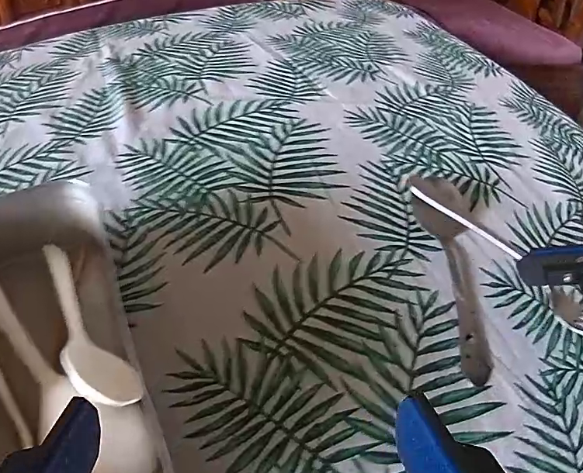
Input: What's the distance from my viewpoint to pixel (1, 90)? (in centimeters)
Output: 46.4 centimeters.
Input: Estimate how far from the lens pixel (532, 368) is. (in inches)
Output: 10.0 inches.
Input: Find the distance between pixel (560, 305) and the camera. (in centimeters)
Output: 28.7 centimeters.
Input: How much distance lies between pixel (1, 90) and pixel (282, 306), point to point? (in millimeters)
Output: 436 millimeters.
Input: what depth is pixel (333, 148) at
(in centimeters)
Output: 39.7 centimeters.
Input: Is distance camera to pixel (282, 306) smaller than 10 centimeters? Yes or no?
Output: No.
